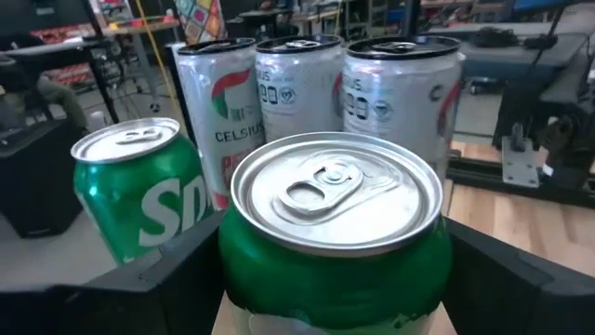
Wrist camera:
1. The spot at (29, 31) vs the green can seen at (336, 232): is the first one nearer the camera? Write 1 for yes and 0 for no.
0
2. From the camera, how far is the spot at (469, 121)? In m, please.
2.750
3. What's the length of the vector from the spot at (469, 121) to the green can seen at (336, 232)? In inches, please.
123.2
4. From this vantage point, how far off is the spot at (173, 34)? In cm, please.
364.5
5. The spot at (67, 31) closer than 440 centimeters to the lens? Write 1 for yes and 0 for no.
1
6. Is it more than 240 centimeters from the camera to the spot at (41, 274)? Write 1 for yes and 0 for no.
0
